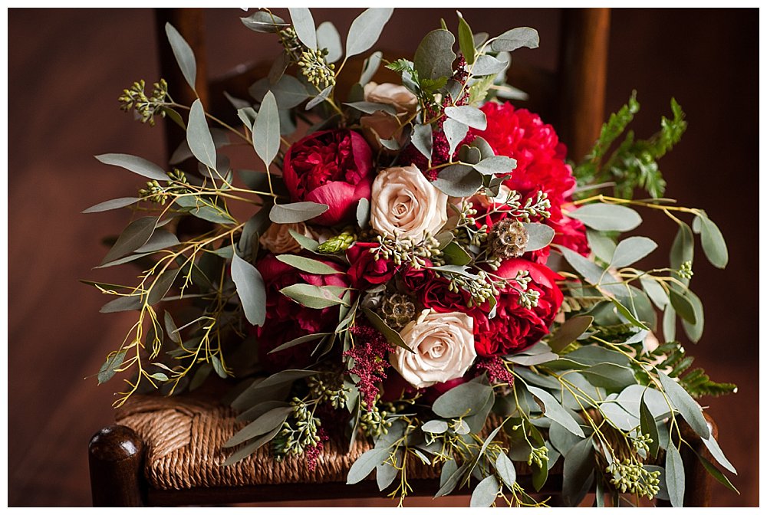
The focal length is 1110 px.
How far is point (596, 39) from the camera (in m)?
0.97
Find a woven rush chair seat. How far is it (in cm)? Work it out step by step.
Pixel: (205, 454)
Opposite edges: (116, 420), (557, 472)
Size in the image = sqrt((557 - 116)^2 + (472 - 420)^2) = 444 px
Physical size ≈ 31.1 cm
Depth = focal length * physical size / size in the image = 1110 * 31.1 / 444 = 77.8 cm
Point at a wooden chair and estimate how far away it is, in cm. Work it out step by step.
Pixel: (549, 100)
Opposite edges: (93, 505), (609, 13)
Size in the image = sqrt((609 - 93)^2 + (505 - 13)^2) = 713 px
Physical size ≈ 62.0 cm
Depth = focal length * physical size / size in the image = 1110 * 62.0 / 713 = 96.5 cm
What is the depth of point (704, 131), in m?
1.44
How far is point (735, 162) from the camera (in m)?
1.43
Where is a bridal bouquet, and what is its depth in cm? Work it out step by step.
Pixel: (417, 275)
Opposite edges: (100, 155), (730, 390)
Size in the image = sqrt((730 - 100)^2 + (390 - 155)^2) = 672 px
Physical size ≈ 45.9 cm
Depth = focal length * physical size / size in the image = 1110 * 45.9 / 672 = 75.8 cm
